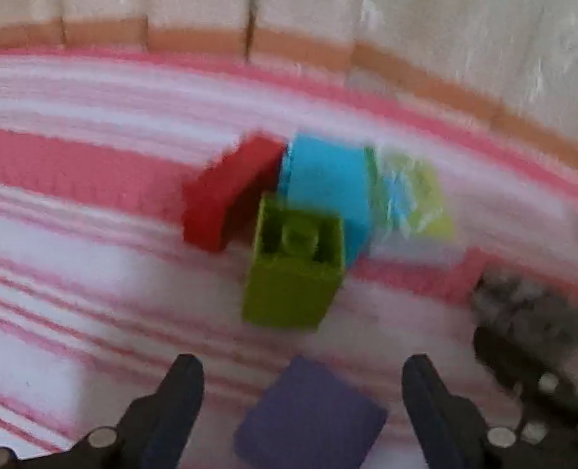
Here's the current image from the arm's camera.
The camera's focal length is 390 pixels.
Which is at a greater distance from the camera, the spot at pixel 540,461 or the spot at pixel 450,282? Tell me briefly. -> The more distant is the spot at pixel 450,282.
Which is at a greater distance from the camera, the spot at pixel 285,229 or the spot at pixel 244,26? Tell me briefly. -> The more distant is the spot at pixel 244,26.
Which is at a greater distance from the camera, the spot at pixel 516,63 or the spot at pixel 356,446? Tell me briefly. -> The more distant is the spot at pixel 516,63.
In this picture, how far from the camera is the spot at pixel 350,48? Tell me briefly. -> That's 12.1 inches.
